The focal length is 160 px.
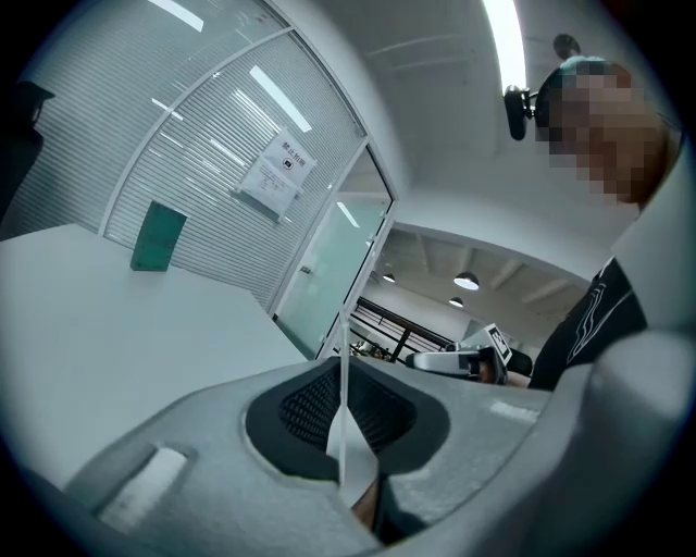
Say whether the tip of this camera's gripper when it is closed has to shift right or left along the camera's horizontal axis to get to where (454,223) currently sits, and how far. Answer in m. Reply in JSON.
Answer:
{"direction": "right", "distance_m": 1.271}

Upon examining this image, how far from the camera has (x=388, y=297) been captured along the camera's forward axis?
644.6 cm

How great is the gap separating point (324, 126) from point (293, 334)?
2336 millimetres

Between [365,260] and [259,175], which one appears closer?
[259,175]

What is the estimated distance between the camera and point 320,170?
107.5cm

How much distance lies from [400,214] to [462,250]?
295.8 cm

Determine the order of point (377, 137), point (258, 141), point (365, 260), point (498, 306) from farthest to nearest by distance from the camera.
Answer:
1. point (498, 306)
2. point (365, 260)
3. point (377, 137)
4. point (258, 141)

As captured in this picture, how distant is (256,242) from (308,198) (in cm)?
47.7

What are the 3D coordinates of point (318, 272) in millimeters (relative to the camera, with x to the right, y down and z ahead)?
(-388, -64, 2238)

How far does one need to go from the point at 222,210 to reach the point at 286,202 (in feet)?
1.291

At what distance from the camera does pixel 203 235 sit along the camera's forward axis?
0.685 m

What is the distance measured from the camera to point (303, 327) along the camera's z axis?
2.114m

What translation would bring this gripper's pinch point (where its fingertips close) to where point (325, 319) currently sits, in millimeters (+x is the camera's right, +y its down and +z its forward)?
(-263, 471, 1884)

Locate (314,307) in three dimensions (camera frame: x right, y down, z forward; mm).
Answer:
(-413, 398, 2115)

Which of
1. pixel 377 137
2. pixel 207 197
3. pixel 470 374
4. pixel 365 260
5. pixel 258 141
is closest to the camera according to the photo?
pixel 470 374

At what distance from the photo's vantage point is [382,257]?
5.817m

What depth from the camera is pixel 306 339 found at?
2.042 metres

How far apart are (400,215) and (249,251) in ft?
6.197

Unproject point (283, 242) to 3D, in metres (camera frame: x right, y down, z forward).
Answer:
(-0.429, -0.240, 1.067)

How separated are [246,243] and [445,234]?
2021 millimetres

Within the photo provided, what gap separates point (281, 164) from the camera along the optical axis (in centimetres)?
84.1

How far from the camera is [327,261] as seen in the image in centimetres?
220.8

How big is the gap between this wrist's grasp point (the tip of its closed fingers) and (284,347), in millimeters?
521

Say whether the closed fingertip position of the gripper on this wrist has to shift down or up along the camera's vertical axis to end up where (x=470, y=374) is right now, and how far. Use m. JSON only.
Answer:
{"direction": "down", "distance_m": 0.070}

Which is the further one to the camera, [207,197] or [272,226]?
[272,226]

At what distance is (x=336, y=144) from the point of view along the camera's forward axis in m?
1.083

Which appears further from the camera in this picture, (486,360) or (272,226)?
(272,226)
